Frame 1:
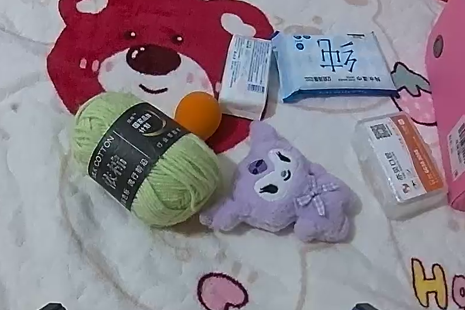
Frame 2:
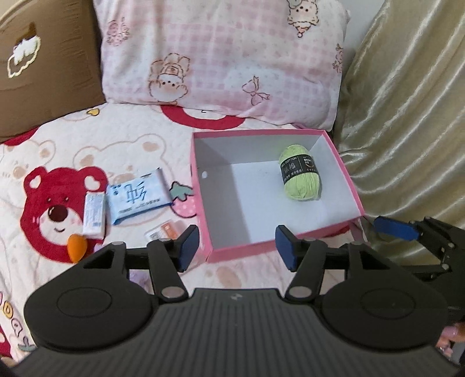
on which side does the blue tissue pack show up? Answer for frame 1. right
